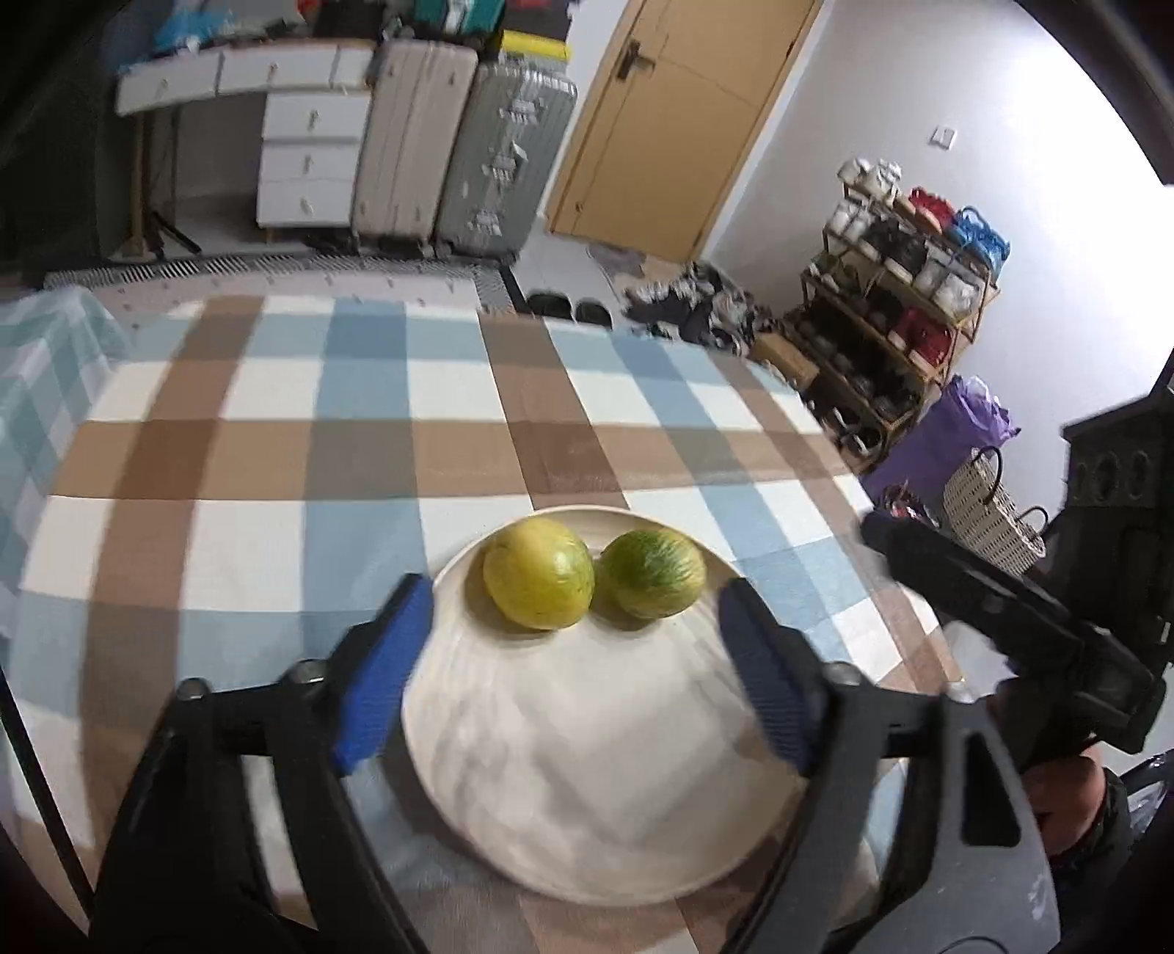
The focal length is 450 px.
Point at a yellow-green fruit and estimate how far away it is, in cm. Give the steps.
Pixel: (540, 574)
Edge pixels: (520, 521), (559, 628)
Size in pixels = sqrt((559 - 520)^2 + (628 - 521)^2) = 114 px
Actual size ≈ 4.9 cm
Depth = focal length * actual size / size in pixels = 450 * 4.9 / 114 = 19.3 cm
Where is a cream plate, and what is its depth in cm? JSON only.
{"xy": [601, 756], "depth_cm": 17.1}
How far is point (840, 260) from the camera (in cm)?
141.9
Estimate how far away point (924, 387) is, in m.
1.181
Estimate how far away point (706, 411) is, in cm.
40.8
